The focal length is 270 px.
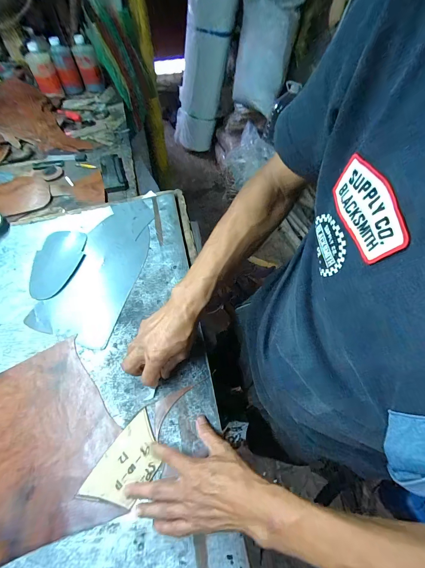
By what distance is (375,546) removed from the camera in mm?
239

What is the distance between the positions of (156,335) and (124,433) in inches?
6.27

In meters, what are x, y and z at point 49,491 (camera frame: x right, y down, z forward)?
(-0.221, 0.280, 0.366)

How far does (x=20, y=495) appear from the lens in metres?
0.364

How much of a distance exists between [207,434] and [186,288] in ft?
0.665

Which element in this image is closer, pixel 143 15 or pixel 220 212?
pixel 143 15

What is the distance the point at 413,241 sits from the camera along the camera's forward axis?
178 mm

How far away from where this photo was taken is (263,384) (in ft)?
1.445

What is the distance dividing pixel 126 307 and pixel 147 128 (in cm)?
126.2

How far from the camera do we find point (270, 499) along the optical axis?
28.7 centimetres

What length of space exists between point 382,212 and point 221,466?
0.321 metres

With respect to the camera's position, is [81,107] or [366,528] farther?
[81,107]

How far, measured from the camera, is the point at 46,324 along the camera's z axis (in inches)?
19.36

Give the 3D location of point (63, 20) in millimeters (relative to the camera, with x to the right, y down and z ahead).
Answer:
(-620, -1099, 1126)

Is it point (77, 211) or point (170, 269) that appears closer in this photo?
point (170, 269)

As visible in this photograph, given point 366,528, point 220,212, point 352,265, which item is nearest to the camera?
point 352,265

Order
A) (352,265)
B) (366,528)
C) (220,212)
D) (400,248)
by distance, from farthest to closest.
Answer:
1. (220,212)
2. (366,528)
3. (352,265)
4. (400,248)

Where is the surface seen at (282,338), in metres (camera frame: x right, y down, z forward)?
(0.093, 0.071, 0.356)

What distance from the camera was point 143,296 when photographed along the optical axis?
514 mm

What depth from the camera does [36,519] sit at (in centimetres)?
35.2

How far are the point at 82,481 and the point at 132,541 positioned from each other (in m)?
0.099

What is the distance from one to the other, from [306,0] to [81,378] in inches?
81.23

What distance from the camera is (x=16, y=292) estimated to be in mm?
527
